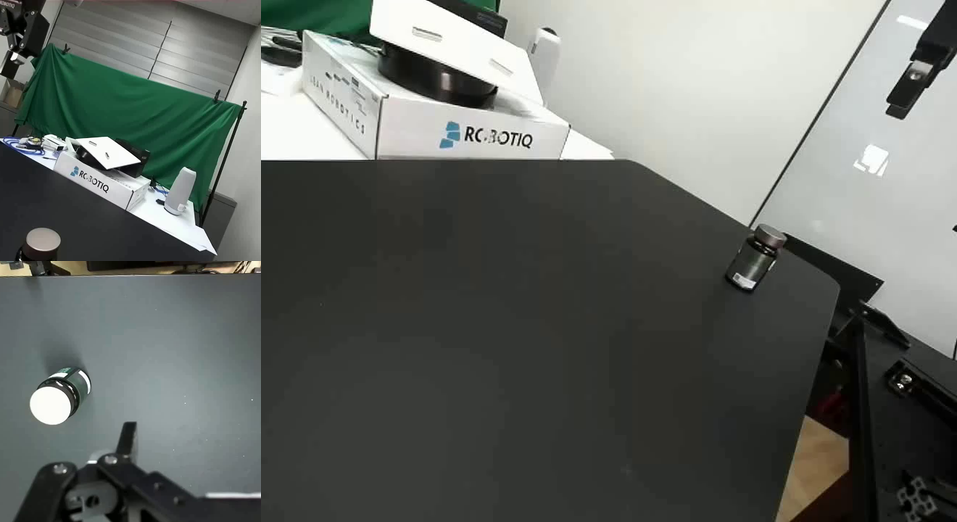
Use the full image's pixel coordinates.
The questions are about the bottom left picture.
How wide should I open the fingers to get around the bottle seen at (68,388) (mm)? Looks like 60 mm.
